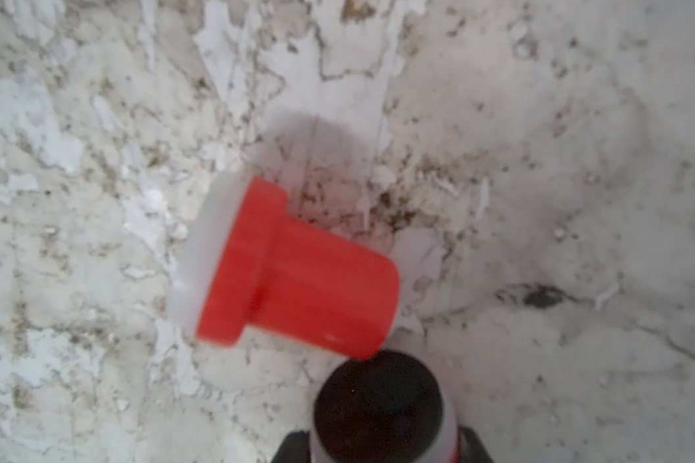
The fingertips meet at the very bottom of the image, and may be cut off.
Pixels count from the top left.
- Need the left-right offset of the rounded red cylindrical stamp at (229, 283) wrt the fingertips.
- Left by 2.0 centimeters.
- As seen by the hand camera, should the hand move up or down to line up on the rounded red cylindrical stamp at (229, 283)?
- Up.
